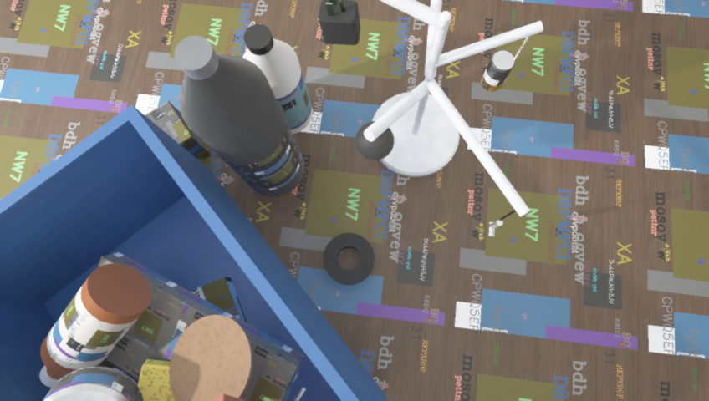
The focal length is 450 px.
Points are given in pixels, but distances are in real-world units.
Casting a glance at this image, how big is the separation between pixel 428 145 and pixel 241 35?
342mm

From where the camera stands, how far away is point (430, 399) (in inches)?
22.90

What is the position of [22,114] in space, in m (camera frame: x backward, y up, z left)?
(-0.689, 0.131, 0.508)

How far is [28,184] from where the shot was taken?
0.431 m

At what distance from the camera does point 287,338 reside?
1.973ft

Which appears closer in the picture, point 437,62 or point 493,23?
point 437,62

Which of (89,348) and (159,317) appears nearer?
(89,348)

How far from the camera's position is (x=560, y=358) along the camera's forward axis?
58.8cm

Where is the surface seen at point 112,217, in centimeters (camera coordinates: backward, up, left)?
(-56.5, -2.1, 30.3)

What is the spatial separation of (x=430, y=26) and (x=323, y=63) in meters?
0.242

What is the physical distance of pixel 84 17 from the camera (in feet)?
2.374

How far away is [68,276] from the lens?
609mm

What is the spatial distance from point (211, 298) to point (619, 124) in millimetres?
623

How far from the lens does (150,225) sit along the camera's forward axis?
642mm

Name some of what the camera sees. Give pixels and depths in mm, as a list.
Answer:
- bottle [238,117]: 407 mm
- coaster [211,360]: 439 mm

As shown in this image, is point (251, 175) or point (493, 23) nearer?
point (251, 175)

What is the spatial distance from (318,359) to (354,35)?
0.316m

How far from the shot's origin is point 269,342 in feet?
1.584
